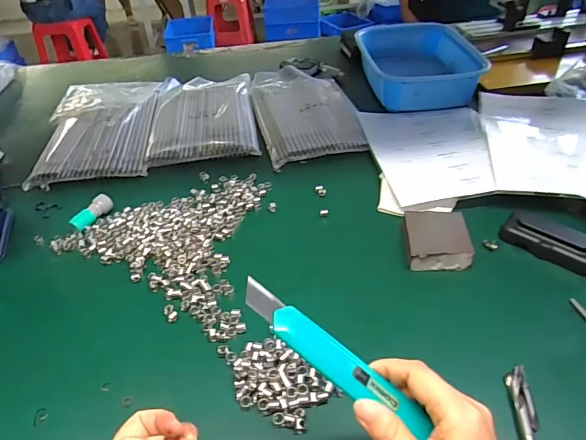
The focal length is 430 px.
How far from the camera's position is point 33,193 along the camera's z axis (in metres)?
0.665

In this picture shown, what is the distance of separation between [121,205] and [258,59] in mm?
634

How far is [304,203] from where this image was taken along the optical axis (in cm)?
61.2

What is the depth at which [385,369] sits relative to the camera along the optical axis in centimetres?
28.4

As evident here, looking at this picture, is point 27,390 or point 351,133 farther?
point 351,133

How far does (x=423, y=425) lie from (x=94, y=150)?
65.6cm

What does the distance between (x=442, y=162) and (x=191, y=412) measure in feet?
1.571

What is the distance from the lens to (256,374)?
1.294ft

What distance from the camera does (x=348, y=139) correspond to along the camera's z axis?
0.720m

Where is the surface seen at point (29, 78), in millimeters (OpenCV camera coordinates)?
(-677, -365, 1112)

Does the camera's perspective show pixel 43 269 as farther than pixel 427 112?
No

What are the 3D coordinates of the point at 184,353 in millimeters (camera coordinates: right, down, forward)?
(-108, 133, 431)

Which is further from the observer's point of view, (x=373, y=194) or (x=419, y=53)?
(x=419, y=53)

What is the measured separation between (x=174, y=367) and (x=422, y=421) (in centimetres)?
24.9

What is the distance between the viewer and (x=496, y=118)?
0.760 m

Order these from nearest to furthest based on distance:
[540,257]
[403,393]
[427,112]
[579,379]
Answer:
1. [403,393]
2. [579,379]
3. [540,257]
4. [427,112]

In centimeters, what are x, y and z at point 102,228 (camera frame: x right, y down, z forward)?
(-25.5, 1.1, 57.9)

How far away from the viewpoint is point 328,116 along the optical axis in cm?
77.7

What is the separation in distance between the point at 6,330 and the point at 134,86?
584 millimetres

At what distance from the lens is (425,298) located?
48.3 cm

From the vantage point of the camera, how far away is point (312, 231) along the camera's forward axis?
570 mm

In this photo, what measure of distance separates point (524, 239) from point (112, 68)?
100.4cm

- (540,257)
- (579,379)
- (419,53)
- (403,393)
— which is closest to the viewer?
(403,393)
